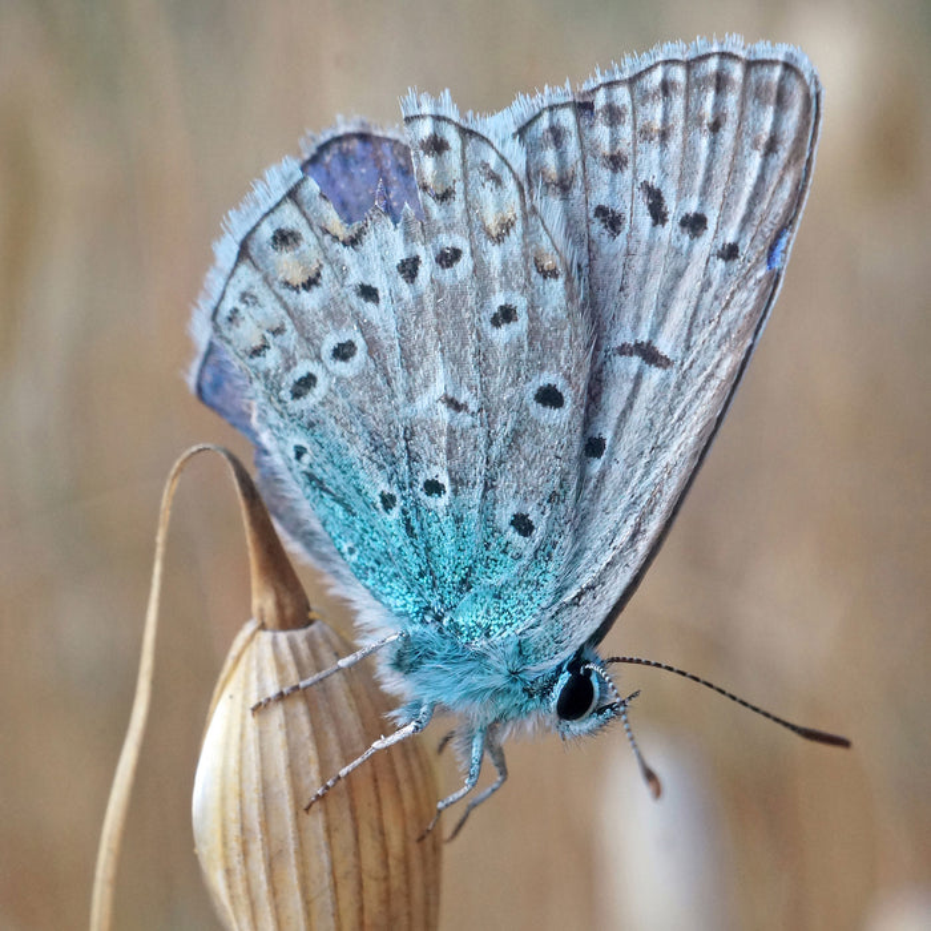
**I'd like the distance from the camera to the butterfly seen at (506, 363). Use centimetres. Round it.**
5 centimeters

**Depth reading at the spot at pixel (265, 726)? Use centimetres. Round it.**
4 centimeters

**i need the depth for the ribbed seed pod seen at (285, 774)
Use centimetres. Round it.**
4 centimeters

